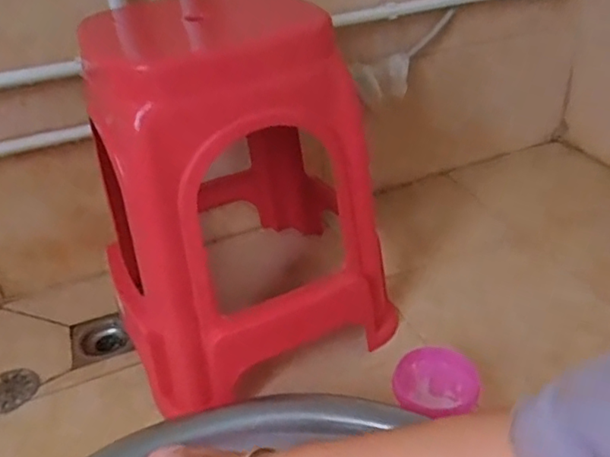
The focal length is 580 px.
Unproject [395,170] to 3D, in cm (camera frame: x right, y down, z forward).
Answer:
(19.4, -12.4, 125.0)

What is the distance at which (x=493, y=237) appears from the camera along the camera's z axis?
1.066 meters

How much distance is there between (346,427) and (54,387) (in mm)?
480

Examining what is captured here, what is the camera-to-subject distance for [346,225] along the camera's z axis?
775 millimetres

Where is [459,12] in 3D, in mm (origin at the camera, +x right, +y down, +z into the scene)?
(298, -415, 1109)

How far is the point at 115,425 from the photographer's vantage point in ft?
2.560

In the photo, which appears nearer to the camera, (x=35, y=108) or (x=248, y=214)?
(x=35, y=108)

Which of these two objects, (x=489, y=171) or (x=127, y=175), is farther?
(x=489, y=171)

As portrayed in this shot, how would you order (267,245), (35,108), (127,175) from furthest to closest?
(267,245) → (35,108) → (127,175)

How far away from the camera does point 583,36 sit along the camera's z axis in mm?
1134

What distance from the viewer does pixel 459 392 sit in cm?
70.8

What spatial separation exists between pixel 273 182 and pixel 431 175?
38.5cm

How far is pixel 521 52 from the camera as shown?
3.944 ft

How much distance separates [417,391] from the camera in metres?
0.714

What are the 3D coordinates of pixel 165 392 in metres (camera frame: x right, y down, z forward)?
(-0.184, 0.216, 0.779)

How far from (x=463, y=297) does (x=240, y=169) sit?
1.474 feet

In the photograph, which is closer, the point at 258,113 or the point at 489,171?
the point at 258,113

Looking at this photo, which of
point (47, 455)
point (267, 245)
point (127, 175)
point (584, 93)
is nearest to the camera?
point (127, 175)

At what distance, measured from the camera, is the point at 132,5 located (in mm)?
812

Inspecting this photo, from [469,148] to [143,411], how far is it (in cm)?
92.3

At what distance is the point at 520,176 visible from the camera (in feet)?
4.244

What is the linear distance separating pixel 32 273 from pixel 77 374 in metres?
0.251

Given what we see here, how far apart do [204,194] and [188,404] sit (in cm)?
44.3
